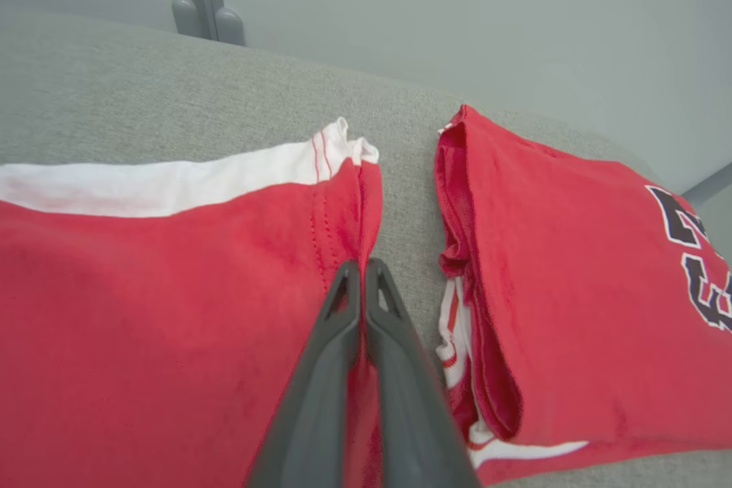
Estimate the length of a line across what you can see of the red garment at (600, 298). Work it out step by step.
Actual size ≈ 16.5 cm
Edges: (583, 159), (620, 459)
Size in pixels = √((620 − 583)² + (459 − 159)²) = 302 px
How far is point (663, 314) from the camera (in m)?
0.166
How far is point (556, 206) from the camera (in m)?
0.178
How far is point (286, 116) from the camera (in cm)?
21.7
